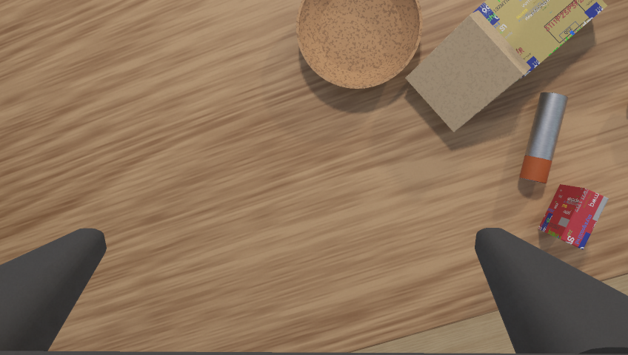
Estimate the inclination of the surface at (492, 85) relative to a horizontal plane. 32 deg
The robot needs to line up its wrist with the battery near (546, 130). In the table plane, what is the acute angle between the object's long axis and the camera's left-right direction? 77 deg
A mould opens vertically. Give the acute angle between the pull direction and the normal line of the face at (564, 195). 90 deg
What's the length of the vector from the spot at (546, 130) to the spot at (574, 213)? 7.4 cm
